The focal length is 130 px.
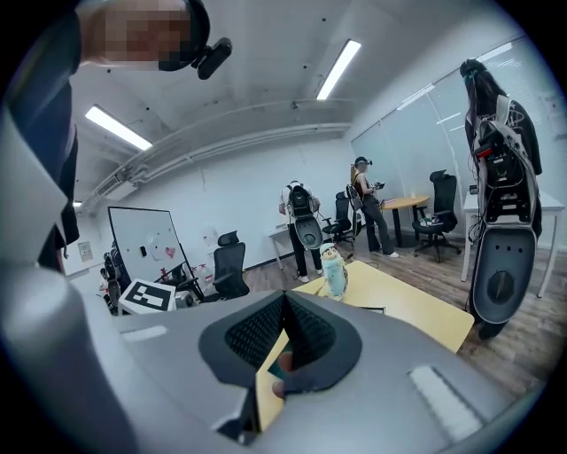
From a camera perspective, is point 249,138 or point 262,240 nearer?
point 249,138

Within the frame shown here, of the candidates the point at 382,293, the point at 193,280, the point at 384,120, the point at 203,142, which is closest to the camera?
the point at 382,293

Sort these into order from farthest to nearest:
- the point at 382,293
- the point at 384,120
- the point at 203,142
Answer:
1. the point at 203,142
2. the point at 384,120
3. the point at 382,293

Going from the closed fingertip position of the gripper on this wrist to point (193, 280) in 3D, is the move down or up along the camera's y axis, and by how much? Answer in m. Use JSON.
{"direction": "down", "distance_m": 0.537}

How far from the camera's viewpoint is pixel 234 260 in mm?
1425

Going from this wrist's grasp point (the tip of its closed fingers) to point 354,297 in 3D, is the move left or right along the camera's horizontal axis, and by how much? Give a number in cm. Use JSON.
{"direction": "right", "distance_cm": 26.9}

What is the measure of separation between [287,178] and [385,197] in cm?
216.8

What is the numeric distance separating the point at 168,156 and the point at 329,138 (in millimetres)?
3850

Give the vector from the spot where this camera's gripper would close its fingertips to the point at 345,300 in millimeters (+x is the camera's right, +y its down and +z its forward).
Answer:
(232, 230, 333)

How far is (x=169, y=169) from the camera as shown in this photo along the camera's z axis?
2060 mm

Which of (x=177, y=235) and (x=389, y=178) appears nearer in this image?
(x=389, y=178)

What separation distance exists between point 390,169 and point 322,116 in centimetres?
206.8

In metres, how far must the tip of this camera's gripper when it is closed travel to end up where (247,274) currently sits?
2.862

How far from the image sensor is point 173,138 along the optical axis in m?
1.933

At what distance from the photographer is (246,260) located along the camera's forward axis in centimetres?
278.5

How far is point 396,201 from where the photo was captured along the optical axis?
5.695 ft

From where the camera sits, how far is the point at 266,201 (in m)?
2.798

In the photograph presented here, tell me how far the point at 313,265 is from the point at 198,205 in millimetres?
2639

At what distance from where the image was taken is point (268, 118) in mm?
2606

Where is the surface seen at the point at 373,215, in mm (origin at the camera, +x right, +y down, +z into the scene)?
(1291, -147, 1747)

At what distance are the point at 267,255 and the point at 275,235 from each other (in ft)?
1.749

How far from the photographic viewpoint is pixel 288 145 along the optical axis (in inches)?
111.04

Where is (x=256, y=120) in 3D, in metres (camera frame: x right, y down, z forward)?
(-0.654, -2.392, 2.553)

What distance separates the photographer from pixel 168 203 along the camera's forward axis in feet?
7.992

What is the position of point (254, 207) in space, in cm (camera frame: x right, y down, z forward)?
(-64.4, -38.0, 276.4)

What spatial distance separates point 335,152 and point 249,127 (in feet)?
6.994

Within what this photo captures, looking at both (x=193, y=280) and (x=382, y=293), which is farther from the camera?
(x=193, y=280)
